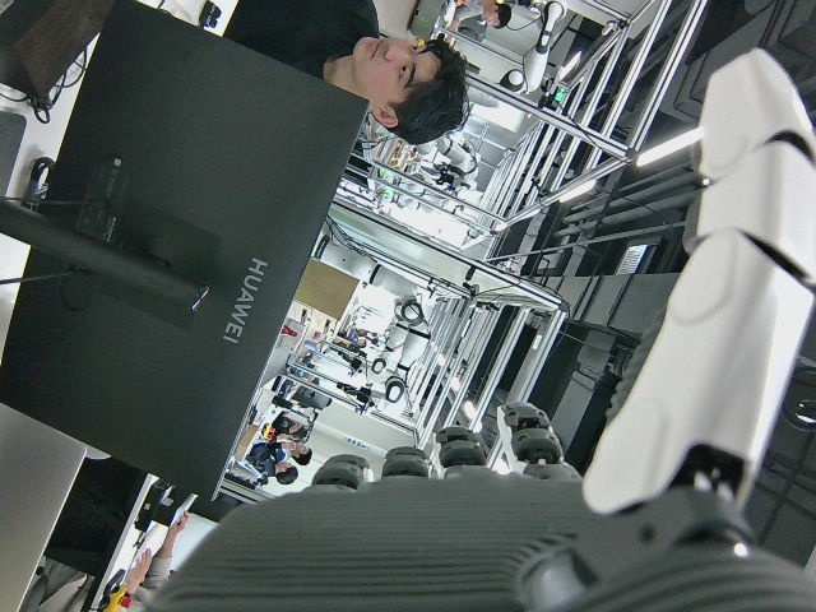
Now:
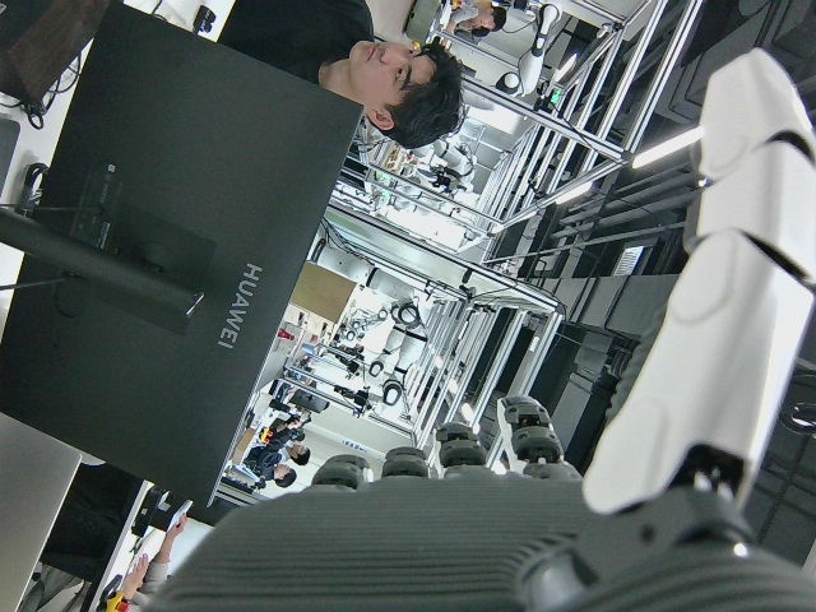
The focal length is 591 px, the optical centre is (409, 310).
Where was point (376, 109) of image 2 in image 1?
[381, 106]
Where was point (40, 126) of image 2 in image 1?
[46, 121]
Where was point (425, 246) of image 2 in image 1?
[429, 244]
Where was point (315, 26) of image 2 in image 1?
[320, 22]
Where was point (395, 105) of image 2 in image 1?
[400, 102]
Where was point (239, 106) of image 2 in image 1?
[244, 101]
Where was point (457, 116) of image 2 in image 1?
[461, 113]
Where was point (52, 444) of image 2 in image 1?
[56, 438]
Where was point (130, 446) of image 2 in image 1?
[135, 440]
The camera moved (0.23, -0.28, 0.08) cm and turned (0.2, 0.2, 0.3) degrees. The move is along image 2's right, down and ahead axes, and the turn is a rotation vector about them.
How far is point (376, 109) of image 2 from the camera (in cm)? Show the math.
In image 1: (381, 106)
Lens distortion: small
With the camera's turn undone = (381, 106) rotated by (-0.2, -0.2, -0.3) degrees = (378, 108)
Shift in x = 378 − 376 = 2 px, too small to triangulate
Depth by eye ≈ 126.1 cm
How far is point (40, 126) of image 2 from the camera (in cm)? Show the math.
In image 1: (46, 121)
Lens distortion: small
With the camera's turn undone = (46, 121) rotated by (-0.2, -0.2, -0.3) degrees = (43, 125)
Shift in x = 43 − 40 = 3 px, too small to triangulate
Depth by eye ≈ 76.6 cm
